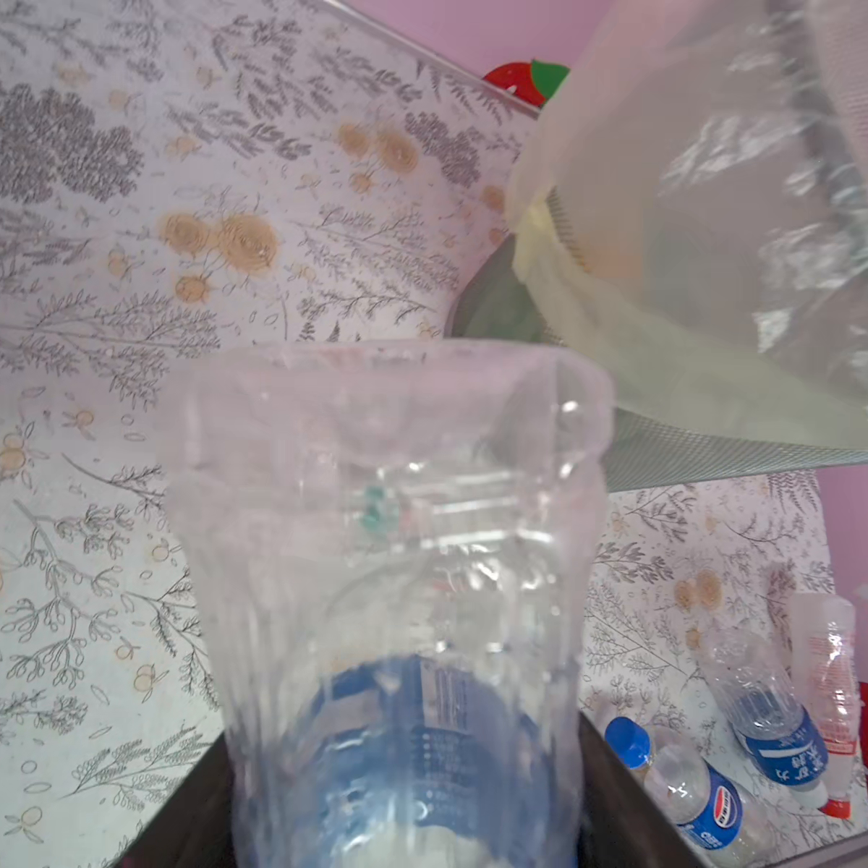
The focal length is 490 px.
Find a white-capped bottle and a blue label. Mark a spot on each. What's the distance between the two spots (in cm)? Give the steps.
White-capped bottle: pixel (739, 661), depth: about 46.7 cm
Blue label: pixel (792, 757), depth: about 42.3 cm
Gap in the image plane: about 6.3 cm
Depth gap = 46.7 - 42.3 = 4.4 cm
Straight-line distance = sqrt(gap in the image plane^2 + depth gap^2) = sqrt(6.3^2 + 4.4^2) = 7.7 cm
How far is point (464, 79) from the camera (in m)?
0.484
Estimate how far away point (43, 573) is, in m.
0.272
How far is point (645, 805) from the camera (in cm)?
6.9
